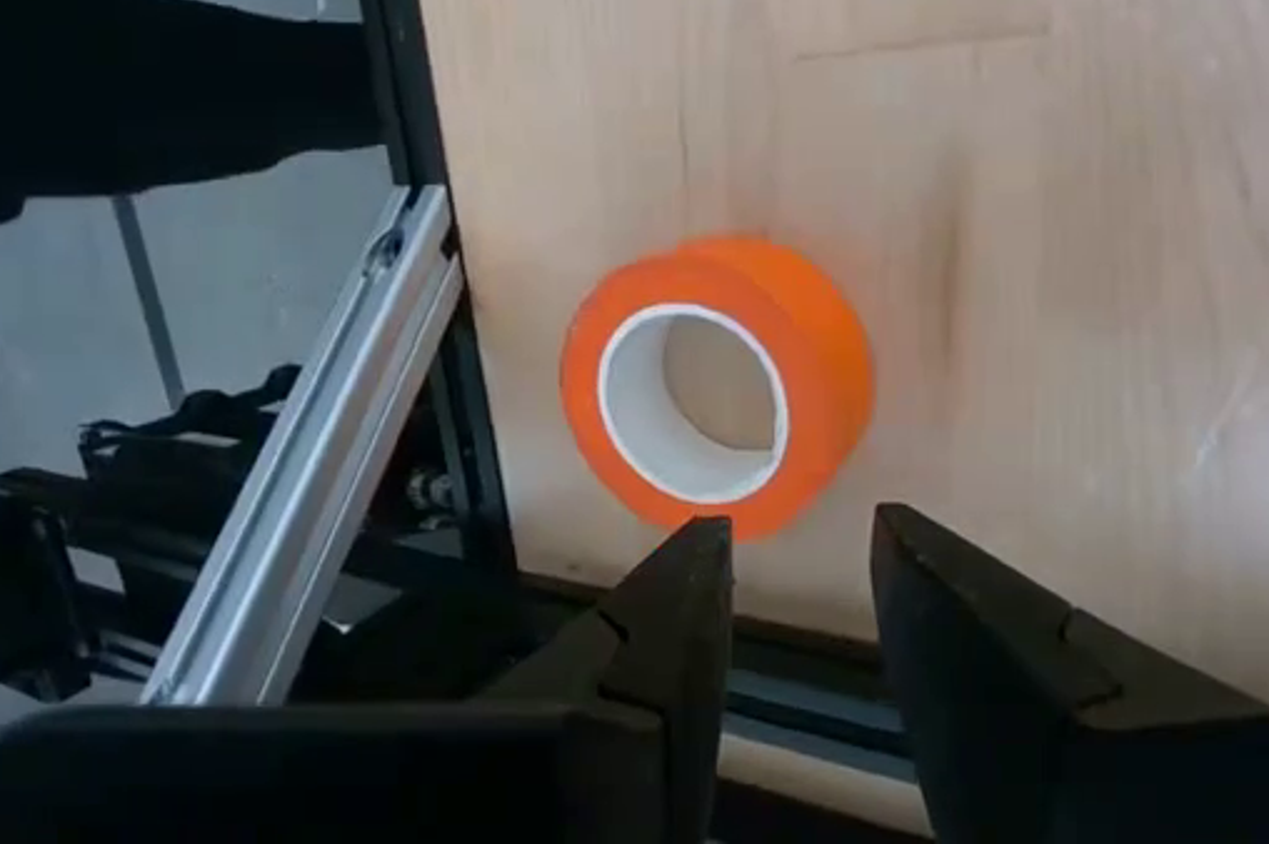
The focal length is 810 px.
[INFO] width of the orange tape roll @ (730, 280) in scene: 6.4 cm.
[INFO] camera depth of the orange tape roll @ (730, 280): 15.0 cm.
